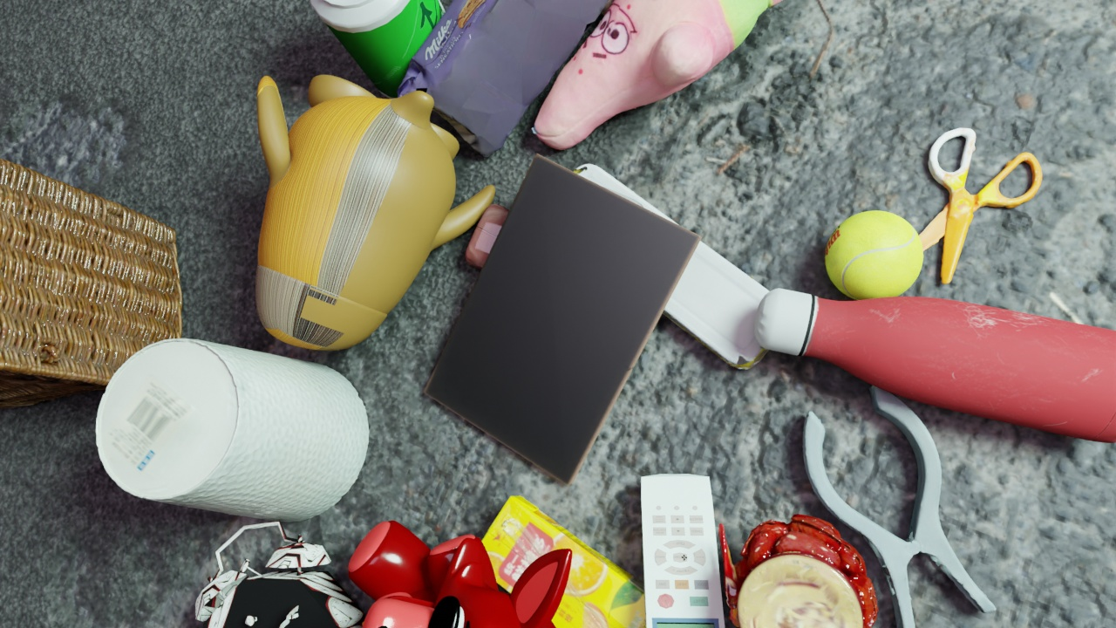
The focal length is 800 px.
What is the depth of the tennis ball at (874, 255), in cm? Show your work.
Endpoints: (824, 255), (923, 255)
Real span ≈ 7.1 cm
Span in the image = 923 - 824 = 99 px
Depth = focal length × real span / span in the image = 800 × 7.1 / 99 = 57.4 cm
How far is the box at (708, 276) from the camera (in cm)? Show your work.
Endpoints: (575, 172), (758, 306)
Real span ≈ 17.6 cm
Span in the image = √((758 - 575)² + (306 - 172)²) = 227 px
Depth = focal length × real span / span in the image = 800 × 17.6 / 227 = 62.0 cm
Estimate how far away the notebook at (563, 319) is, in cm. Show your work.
Endpoints: (619, 195), (494, 438)
Real span ≈ 20.7 cm
Span in the image = √((619 - 494)² + (438 - 195)²) = 273 px
Depth = focal length × real span / span in the image = 800 × 20.7 / 273 = 60.7 cm
